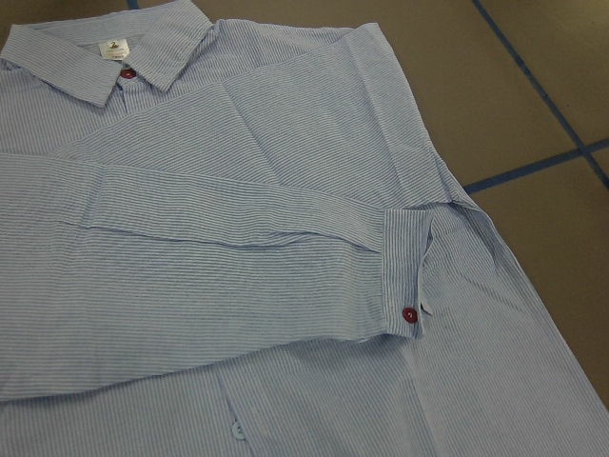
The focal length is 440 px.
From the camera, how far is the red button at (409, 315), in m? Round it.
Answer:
Around 0.34 meters.
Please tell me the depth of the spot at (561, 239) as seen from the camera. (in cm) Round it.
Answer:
I'd estimate 42 centimeters.
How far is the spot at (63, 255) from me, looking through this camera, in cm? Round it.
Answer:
It's 33 centimeters away.
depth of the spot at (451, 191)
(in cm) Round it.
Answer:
It's about 41 centimeters away.
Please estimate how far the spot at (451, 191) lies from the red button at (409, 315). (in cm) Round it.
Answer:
They're about 13 centimeters apart.
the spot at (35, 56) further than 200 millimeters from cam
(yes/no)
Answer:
yes
